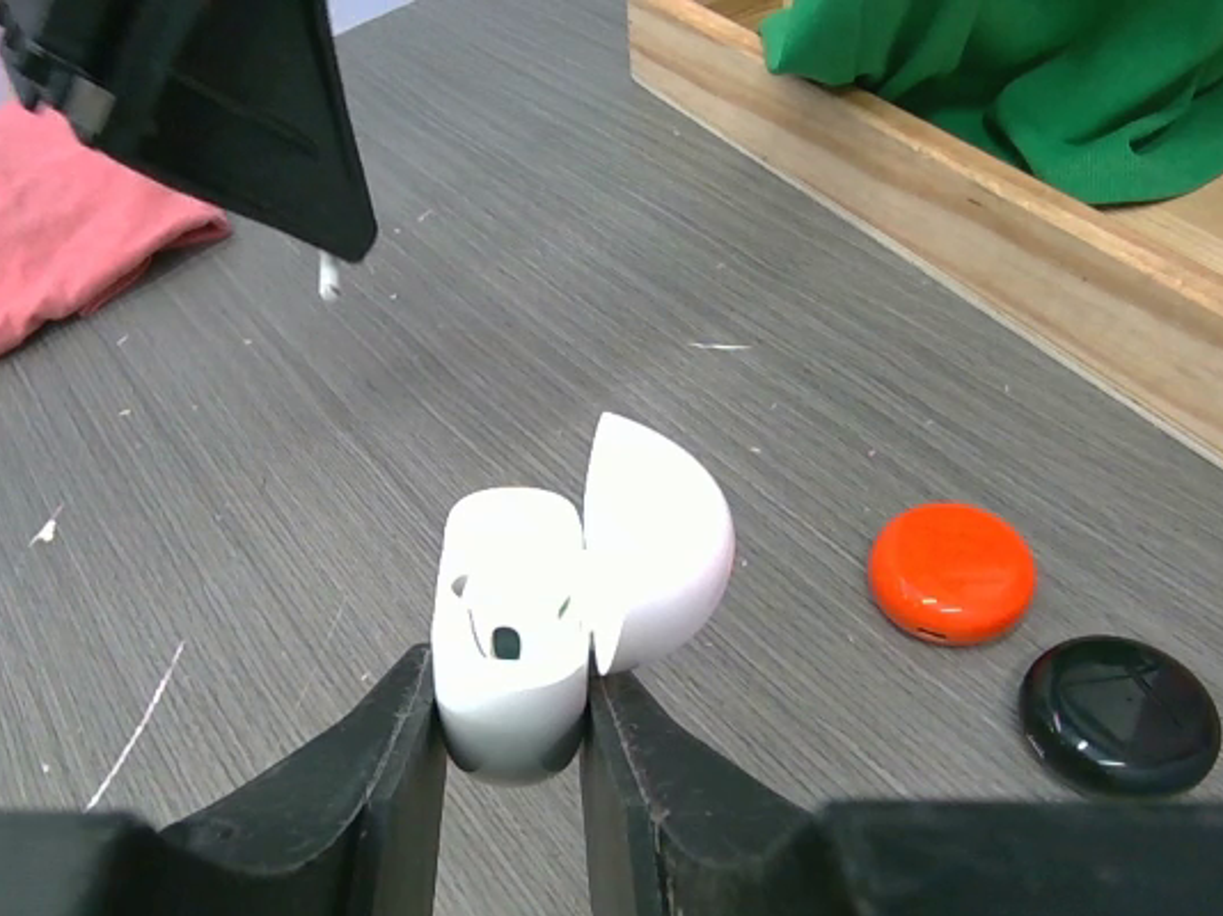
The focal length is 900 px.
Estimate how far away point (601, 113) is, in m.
0.509
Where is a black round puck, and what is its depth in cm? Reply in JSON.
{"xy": [1121, 720], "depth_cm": 24.3}
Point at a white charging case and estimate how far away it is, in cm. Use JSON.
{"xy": [546, 589], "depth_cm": 11.7}
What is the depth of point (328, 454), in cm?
37.5
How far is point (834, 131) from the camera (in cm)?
39.8
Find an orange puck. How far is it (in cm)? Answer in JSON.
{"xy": [953, 573], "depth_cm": 27.8}
